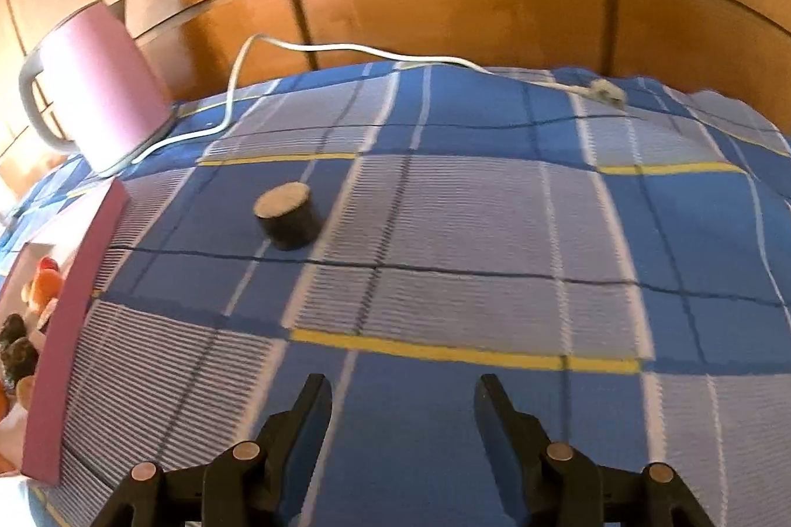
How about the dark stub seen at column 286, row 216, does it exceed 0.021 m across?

Yep.

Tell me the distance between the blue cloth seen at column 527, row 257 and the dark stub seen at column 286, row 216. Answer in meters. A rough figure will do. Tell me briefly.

That's roughly 0.13 m.

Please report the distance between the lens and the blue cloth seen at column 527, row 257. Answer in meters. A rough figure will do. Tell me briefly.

It's 0.18 m away.

